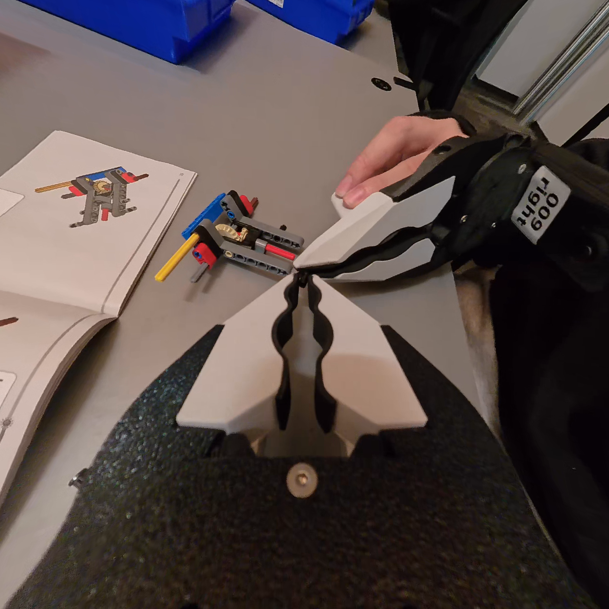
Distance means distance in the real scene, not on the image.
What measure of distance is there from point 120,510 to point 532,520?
78mm

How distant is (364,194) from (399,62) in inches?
38.18

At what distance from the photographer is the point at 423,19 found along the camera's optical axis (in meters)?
0.685

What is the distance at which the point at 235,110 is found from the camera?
27.1 cm

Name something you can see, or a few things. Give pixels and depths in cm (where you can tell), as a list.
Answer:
- grey table (263,108): 28.6 cm
- open instruction booklet (82,237): 16.2 cm
- partly built lego assembly (240,237): 18.0 cm
- small black pin (302,280)

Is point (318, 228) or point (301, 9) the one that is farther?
point (301, 9)

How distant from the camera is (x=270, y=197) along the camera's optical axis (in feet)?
0.744

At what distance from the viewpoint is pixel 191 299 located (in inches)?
6.53

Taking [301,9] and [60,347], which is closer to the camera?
[60,347]

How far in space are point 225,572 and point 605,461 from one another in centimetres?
27.1

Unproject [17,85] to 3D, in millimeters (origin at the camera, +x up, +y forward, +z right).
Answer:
(177, 207, -232)

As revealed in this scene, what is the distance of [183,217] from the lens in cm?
19.4

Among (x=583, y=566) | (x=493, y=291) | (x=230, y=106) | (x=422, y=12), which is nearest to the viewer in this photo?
(x=583, y=566)

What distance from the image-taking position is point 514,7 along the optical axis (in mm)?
669

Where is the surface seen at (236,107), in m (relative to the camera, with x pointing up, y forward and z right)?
(0.212, 0.274, -0.073)

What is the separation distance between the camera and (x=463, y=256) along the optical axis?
30.3 cm

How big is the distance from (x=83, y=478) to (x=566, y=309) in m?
0.341

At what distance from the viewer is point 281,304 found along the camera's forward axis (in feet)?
0.355
